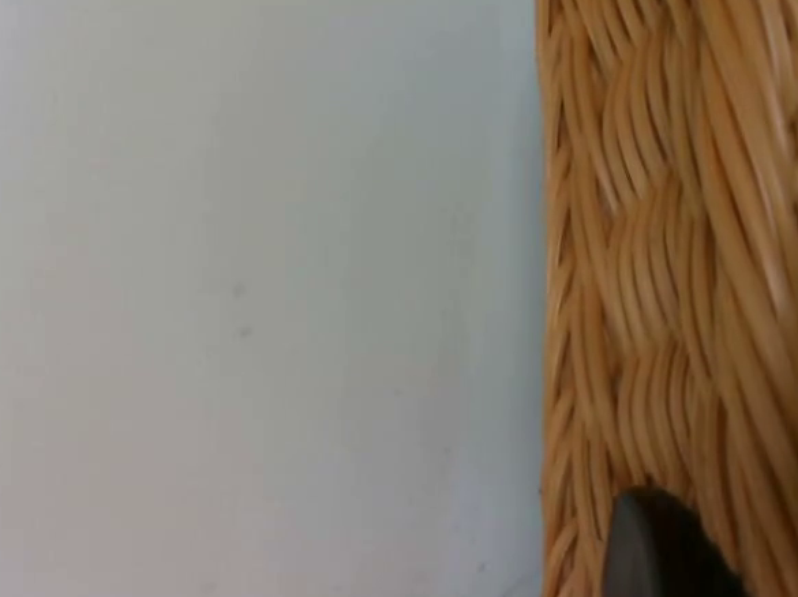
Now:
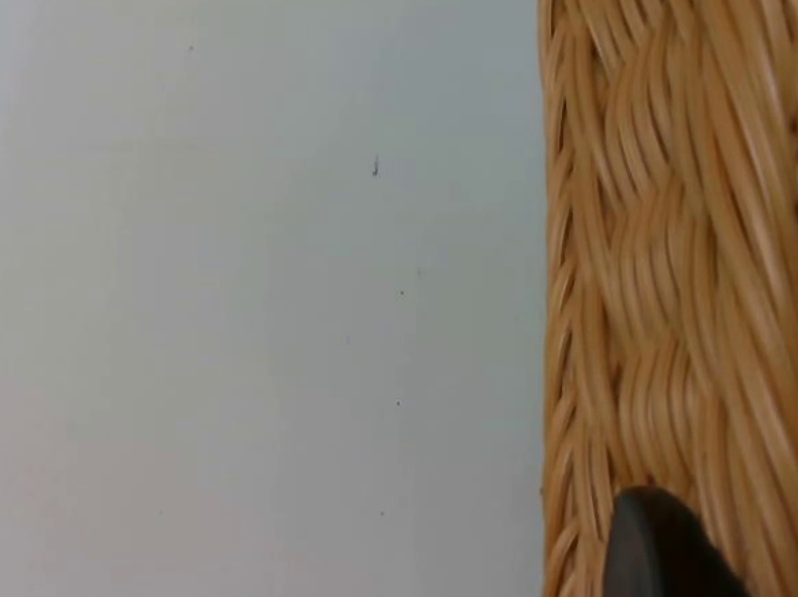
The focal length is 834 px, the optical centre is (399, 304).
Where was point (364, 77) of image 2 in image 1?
out of view
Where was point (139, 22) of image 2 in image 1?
out of view
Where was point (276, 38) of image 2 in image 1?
out of view
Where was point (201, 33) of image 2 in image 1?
out of view
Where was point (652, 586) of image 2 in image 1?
on the gripper
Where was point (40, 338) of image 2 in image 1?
out of view
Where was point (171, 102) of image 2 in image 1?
out of view
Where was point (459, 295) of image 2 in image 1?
out of view
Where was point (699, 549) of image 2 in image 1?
on the gripper
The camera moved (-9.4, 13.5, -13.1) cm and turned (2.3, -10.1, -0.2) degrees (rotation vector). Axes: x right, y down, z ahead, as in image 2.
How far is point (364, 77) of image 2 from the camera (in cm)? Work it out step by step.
Match in image 1: out of view, so can't triangulate
Estimated depth ≈ 29.1 cm
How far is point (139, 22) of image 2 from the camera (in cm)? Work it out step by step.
Match in image 1: out of view, so can't triangulate
Estimated depth ≈ 25.3 cm
